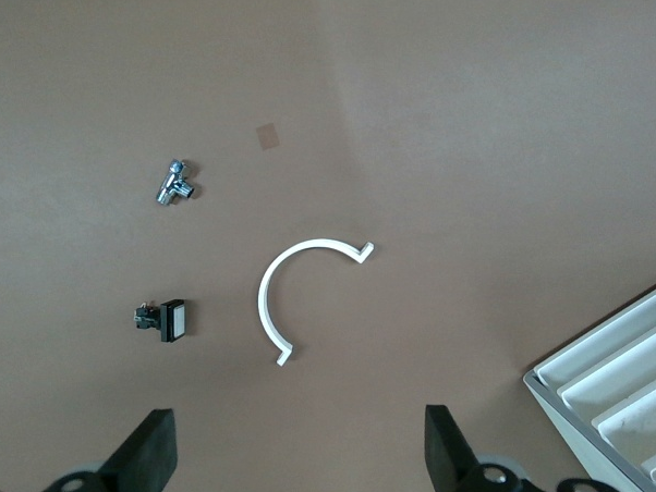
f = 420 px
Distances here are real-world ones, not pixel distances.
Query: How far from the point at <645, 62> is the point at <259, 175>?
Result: It comes to 503 millimetres.
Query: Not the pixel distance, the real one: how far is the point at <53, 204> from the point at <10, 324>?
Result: Close to 179 millimetres.
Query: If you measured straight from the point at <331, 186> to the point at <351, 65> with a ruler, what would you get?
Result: That's roughly 152 millimetres.
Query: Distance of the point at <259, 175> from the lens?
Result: Roughly 546 millimetres.
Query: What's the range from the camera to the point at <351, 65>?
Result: Approximately 531 millimetres.
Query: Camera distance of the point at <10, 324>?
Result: It's roughly 569 millimetres from the lens.
